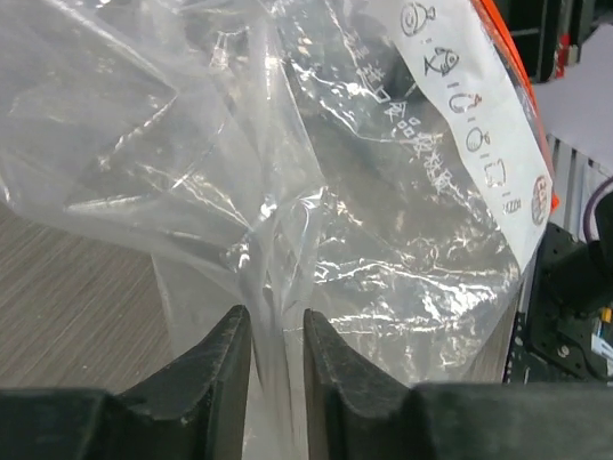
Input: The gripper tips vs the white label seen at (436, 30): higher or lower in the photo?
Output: Lower
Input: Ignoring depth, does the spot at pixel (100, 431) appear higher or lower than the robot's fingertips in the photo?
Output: Lower
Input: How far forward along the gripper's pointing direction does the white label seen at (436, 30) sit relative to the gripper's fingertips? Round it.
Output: About 0.10 metres
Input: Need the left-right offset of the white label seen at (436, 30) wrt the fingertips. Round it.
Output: Right: 0.06 metres
